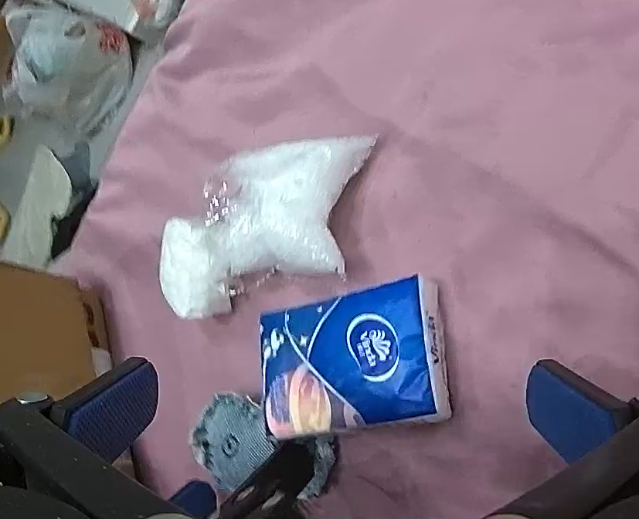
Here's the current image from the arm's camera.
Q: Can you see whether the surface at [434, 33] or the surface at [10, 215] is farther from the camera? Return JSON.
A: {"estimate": "surface at [10, 215]"}
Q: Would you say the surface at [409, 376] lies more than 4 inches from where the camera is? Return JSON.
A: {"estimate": true}
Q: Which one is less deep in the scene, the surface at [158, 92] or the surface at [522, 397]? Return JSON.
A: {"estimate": "surface at [522, 397]"}
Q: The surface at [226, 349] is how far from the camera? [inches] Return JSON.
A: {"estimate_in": 10.5}
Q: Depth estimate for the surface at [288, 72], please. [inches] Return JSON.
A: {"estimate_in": 10.7}
